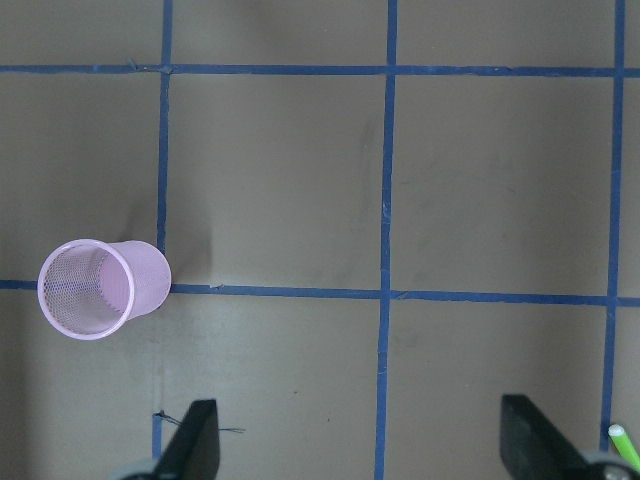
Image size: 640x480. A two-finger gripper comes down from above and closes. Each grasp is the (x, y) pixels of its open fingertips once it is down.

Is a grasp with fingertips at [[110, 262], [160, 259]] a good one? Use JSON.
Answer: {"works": false, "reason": "slips"}

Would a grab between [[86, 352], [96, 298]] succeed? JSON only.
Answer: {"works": true}

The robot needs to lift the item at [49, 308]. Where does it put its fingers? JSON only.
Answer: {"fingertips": [[119, 280], [151, 241]]}

